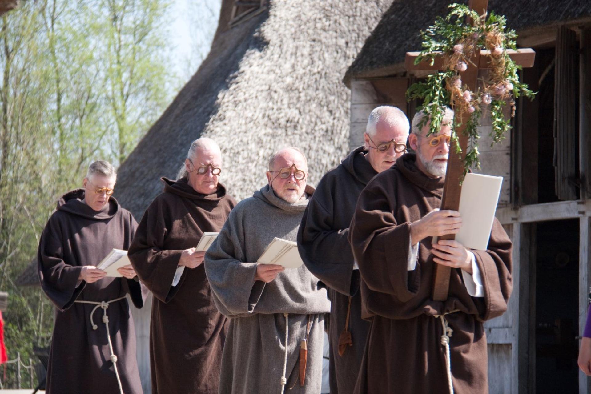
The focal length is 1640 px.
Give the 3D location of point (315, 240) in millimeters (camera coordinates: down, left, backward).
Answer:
(211, -99, -7963)

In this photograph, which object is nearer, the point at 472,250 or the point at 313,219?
the point at 472,250

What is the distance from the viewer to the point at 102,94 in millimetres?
41621

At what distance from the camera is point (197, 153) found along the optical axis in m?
10.8

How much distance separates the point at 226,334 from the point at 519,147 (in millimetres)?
5047

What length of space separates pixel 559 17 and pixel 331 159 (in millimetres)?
8081

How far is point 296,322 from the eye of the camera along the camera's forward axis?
887 centimetres

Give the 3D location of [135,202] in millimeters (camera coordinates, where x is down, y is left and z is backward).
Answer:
(75, 2233, -22916)

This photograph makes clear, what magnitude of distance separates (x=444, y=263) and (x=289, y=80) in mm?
15631

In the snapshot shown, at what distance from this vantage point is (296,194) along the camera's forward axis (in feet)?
30.0

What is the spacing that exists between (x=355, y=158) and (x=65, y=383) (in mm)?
3778

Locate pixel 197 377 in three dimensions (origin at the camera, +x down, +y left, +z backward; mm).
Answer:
(1142, 618, -10383)

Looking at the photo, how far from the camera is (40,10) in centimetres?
3712

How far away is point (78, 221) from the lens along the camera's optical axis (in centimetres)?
1220

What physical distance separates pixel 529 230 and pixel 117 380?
400 centimetres

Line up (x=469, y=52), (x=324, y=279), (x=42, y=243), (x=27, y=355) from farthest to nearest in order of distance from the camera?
(x=27, y=355) → (x=42, y=243) → (x=324, y=279) → (x=469, y=52)

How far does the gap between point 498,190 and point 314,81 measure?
626 inches

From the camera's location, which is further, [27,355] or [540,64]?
[27,355]

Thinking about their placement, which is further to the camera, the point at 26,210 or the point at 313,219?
the point at 26,210

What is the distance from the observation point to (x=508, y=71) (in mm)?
6113

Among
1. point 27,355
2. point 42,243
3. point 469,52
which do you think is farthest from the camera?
point 27,355

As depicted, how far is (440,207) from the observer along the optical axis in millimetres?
6307

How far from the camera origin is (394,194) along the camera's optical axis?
681cm
